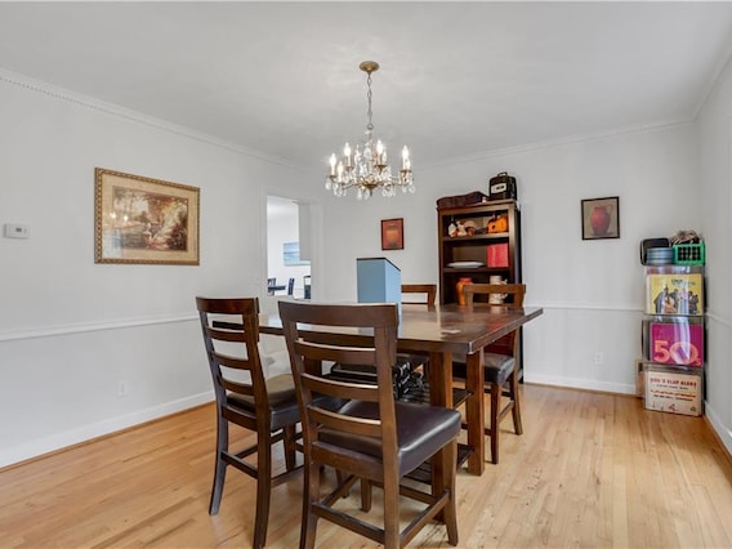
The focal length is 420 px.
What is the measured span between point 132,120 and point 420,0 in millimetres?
2336

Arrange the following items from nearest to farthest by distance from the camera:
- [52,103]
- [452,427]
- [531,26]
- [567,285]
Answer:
1. [452,427]
2. [531,26]
3. [52,103]
4. [567,285]

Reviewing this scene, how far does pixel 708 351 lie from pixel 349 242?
356cm

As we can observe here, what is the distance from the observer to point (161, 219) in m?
3.28

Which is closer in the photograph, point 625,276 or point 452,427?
point 452,427

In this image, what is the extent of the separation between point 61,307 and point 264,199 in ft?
6.75

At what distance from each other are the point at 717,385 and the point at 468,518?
2179 millimetres

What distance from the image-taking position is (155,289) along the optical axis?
3268mm

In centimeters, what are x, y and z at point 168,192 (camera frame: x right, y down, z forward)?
(-158, -65, 333)

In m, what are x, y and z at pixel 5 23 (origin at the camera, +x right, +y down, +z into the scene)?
(-1.75, -1.22, 2.02)

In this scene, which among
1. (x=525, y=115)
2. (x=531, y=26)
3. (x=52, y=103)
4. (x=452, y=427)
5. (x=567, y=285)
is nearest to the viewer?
(x=452, y=427)

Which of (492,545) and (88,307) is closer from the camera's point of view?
(492,545)

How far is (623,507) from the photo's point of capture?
1.95 metres

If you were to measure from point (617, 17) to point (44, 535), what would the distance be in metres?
3.54

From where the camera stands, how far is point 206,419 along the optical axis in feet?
10.6

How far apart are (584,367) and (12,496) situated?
4.23 metres

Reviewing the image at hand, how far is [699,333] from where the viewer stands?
10.4 ft

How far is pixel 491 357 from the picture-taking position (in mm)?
2619

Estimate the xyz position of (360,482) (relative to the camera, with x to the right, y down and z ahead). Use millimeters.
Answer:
(-30, 1049, 2115)

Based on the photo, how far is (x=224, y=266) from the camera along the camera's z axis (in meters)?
3.81

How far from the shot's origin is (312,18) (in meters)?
2.00

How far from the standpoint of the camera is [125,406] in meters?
3.03

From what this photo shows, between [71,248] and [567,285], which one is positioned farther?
[567,285]
